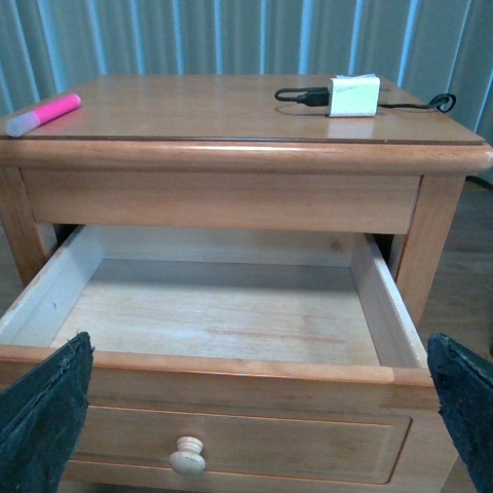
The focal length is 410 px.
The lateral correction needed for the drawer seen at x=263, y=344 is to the right.
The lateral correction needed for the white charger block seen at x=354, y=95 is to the right.
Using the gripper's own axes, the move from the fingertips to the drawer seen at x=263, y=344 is 3.5 centimetres right, 21.5 centimetres down and 23.1 centimetres forward.
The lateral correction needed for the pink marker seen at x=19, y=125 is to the left.
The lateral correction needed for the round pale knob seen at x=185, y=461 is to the left.
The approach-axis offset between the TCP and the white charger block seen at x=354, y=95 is 35.8 centimetres.
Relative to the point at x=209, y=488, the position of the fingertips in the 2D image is higher.
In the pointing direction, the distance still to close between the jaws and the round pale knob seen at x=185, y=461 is 8.8 centimetres.
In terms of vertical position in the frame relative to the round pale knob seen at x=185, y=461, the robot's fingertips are further up.
